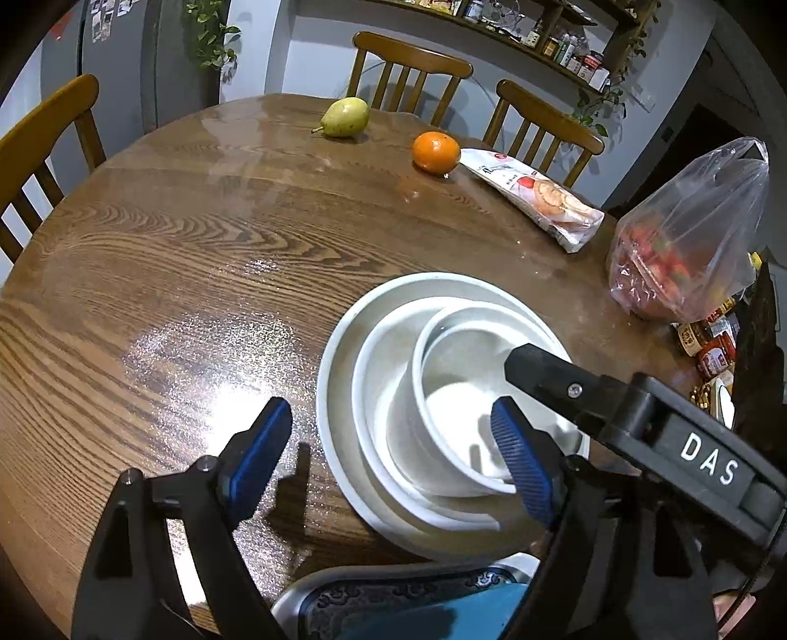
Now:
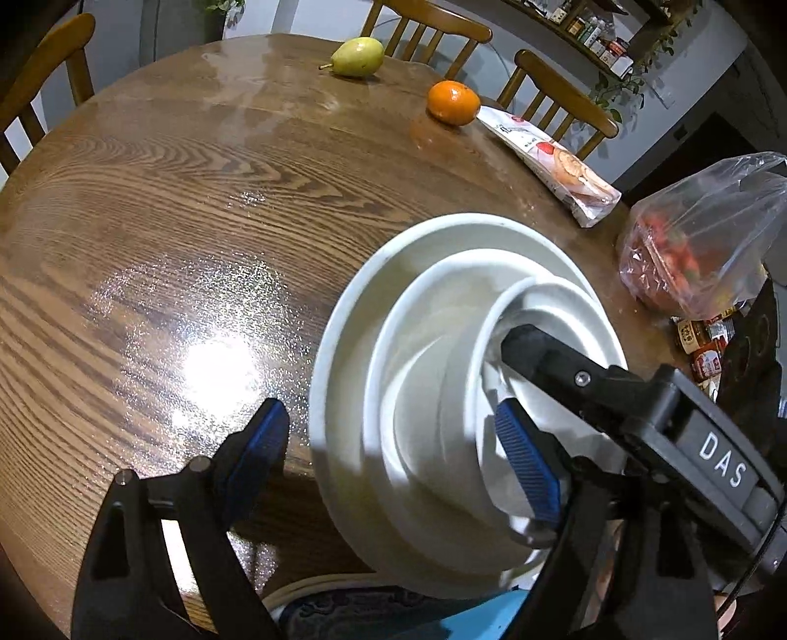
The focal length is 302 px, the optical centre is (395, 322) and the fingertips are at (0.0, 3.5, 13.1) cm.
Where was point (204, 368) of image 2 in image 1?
[237, 407]
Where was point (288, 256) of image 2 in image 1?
[300, 314]
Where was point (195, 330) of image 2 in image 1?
[227, 377]
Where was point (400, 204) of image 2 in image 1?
[391, 259]
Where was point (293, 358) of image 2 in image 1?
[309, 396]
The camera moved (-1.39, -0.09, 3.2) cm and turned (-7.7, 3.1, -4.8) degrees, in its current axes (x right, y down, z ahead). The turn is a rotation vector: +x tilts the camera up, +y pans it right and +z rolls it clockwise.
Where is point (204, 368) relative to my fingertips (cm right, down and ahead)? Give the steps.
In image 1: (237, 407)
Lens distortion: too large to triangulate
Depth by eye ≈ 11.1 cm
Right of the camera ≈ -8.3 cm
Down from the camera ≈ 2.0 cm
From the fingertips = (right, down, depth) − fingertips = (-8.3, 2.0, 11.1) − (0.0, 3.5, 13.1) = (-8.3, -1.5, -2.0) cm
Between the fingers? no
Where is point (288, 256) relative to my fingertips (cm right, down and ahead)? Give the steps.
In image 1: (300, 314)
Lens distortion: small
With the camera's turn undone = (300, 314) rotated by (7.7, -3.1, 4.8) degrees = (283, 264)
Shift in y = 264 − 256 = 8 px, too small to triangulate
Depth by eye ≈ 14.8 cm
Right of the camera ≈ -5.5 cm
Down from the camera ≈ -3.4 cm
From the fingertips = (right, down, depth) − fingertips = (-5.5, -3.4, 14.8) − (0.0, 3.5, 13.1) = (-5.5, -6.9, 1.7) cm
Between the fingers? no
